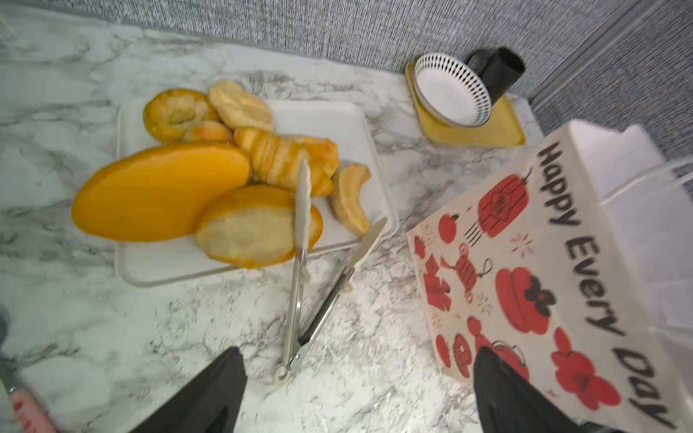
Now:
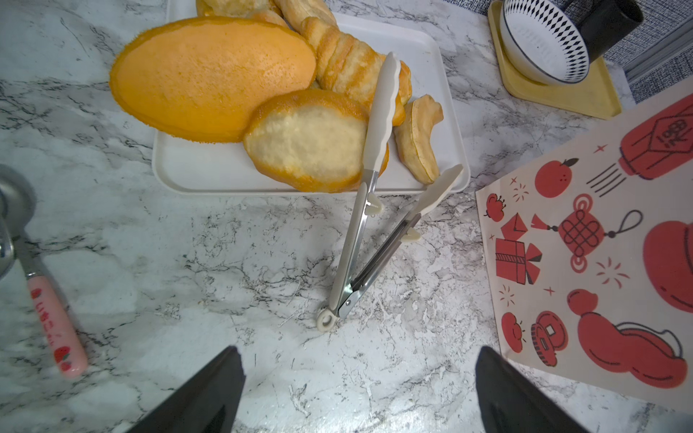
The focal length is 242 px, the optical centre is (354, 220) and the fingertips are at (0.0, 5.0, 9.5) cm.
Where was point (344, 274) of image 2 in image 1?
[290, 333]
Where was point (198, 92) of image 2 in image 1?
[149, 208]
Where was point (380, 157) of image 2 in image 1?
[306, 239]
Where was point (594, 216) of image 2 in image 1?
[470, 261]
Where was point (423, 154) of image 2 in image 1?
[353, 215]
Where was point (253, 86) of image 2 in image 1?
[196, 194]
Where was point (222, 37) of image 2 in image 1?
[166, 164]
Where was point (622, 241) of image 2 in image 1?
[485, 281]
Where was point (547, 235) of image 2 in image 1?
[450, 272]
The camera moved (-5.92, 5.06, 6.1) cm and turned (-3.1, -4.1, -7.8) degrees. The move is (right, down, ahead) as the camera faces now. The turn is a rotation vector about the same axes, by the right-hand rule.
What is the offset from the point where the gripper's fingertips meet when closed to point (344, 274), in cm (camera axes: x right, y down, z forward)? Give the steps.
In image 1: (290, 333)
Lens distortion: small
Without the rotation = (290, 333) rotated by (3.1, 4.1, 7.8) degrees = (296, 308)
Parallax in x = 296 - 344 = -48 px
Pixels from centre = 296 - 354 = -58 px
Depth = (focal length · move right - pixels from centre · move ahead) / parallax = (242 · (-5.92) - (-58) · 6.1) / (-48) = (-1432.64 - (-353.8)) / (-48) = -1078.84 / (-48) = 22.5 cm
Right of the camera ≈ -0.9 cm
Down from the camera ≈ 4.7 cm
Offset = (right, down, depth) - fingertips = (-0.9, 4.7, 22.5) - (0.0, 5.0, 9.5) = (-0.9, -0.3, 13.0) cm
Between the fingers? no
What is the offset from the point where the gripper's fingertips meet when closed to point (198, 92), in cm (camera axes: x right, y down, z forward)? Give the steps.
In image 1: (149, 208)
Lens distortion: small, but non-square pixels can throw off triangulation
Depth ≈ 21.9 cm
Right of the camera ≈ -14.1 cm
Down from the camera ≈ -10.9 cm
Offset = (right, down, depth) - fingertips = (-14.1, -10.9, 21.9) - (0.0, 5.0, 9.5) = (-14.1, -15.9, 12.4) cm
Between the fingers? no
